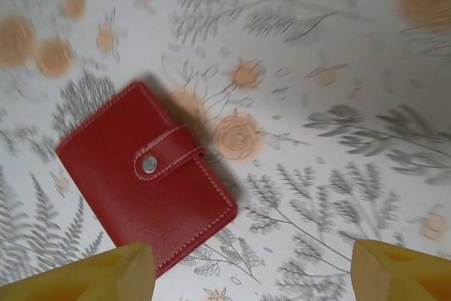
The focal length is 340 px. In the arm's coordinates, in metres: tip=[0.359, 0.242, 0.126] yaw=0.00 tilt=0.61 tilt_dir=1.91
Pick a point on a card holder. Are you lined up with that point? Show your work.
Card holder: at (145, 175)
Where the gripper would land, going straight down: (292, 211)
Error right in the image ~ -0.082 m
Error up in the image ~ 0.022 m
Image right, in the arm's axes = (cos(yaw), sin(yaw)) = (cos(0.00), sin(0.00)) = (1.000, 0.000)
Image up, in the arm's axes = (-sin(yaw), cos(yaw)) = (0.000, 1.000)
Move = error right * image right + error up * image up = -0.082 * (1.000, 0.000) + 0.022 * (0.000, 1.000) = (-0.082, 0.022) m
New position = tip + move = (0.359, 0.242) + (-0.082, 0.022) = (0.277, 0.264) m
Distance to move = sqrt((-0.082)**2 + 0.022**2) = 0.085 m
Lined up (within 0.02 m)? 0.085 >= 0.02, so no
